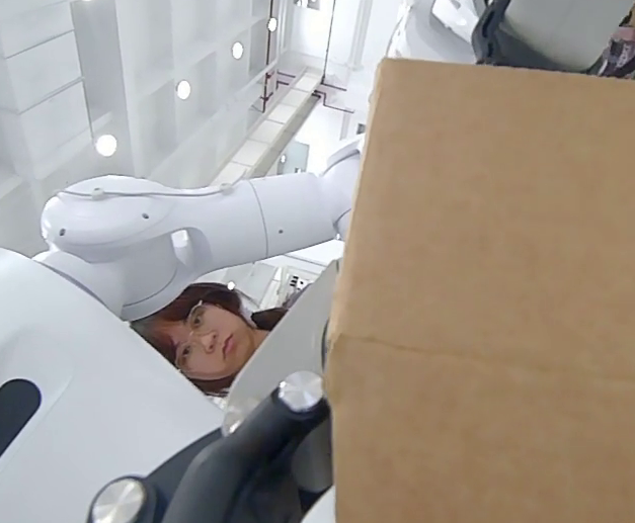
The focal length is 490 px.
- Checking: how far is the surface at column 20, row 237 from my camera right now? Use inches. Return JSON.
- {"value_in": 175.2}
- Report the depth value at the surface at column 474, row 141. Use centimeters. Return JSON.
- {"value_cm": 9.4}
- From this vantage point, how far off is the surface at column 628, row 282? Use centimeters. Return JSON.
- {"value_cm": 7.2}
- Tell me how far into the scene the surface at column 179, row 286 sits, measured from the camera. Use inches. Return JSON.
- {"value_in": 20.3}
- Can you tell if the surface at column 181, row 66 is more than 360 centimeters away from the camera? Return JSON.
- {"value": true}
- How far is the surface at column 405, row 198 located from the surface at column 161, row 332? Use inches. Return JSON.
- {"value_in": 33.4}
